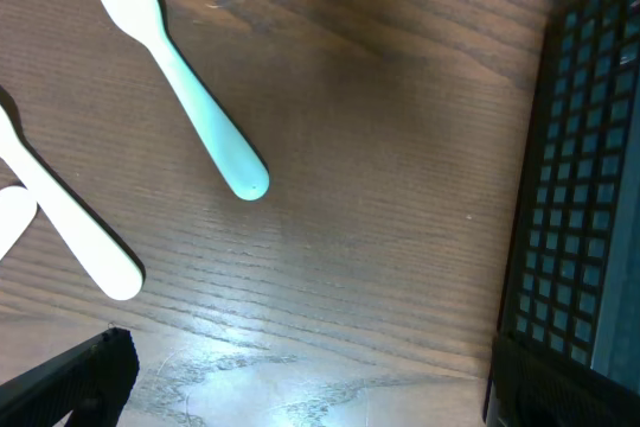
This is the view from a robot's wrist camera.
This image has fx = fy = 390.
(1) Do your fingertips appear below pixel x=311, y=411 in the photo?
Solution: No.
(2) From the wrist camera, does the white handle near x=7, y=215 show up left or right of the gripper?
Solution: Left for the white handle near x=7, y=215.
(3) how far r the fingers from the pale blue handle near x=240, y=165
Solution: 14.2 cm from the fingertips.
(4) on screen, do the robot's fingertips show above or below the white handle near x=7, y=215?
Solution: The robot's fingertips appear below the white handle near x=7, y=215 in the image.
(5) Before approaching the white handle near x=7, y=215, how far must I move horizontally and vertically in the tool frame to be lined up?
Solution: The gripper should go 16.6 cm left and 2.0 cm down.
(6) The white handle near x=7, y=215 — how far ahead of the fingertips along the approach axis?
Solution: Roughly 11.7 cm.
